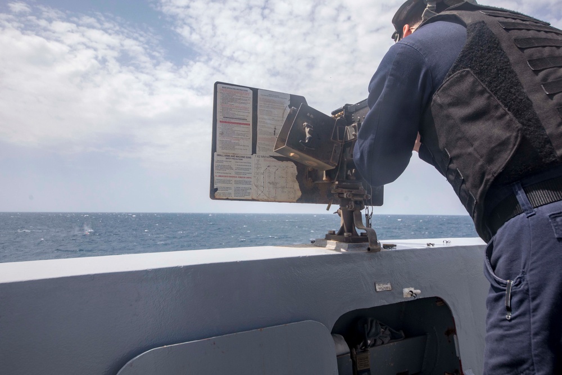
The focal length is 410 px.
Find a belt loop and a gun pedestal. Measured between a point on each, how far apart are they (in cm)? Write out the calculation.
Belt loop: at (522, 199), depth: about 88.6 cm
Gun pedestal: at (352, 216), depth: about 164.6 cm
Offset across the image: about 25.3 cm
Depth offset = 164.6 - 88.6 = 76.0 cm
Total distance = sqrt(offset across the image^2 + depth offset^2) = sqrt(25.3^2 + 76.0^2) = 80.1 cm
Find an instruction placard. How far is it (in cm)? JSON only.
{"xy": [234, 120], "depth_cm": 159.2}
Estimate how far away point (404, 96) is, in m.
1.05
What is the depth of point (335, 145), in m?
1.60
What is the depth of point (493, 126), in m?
0.91
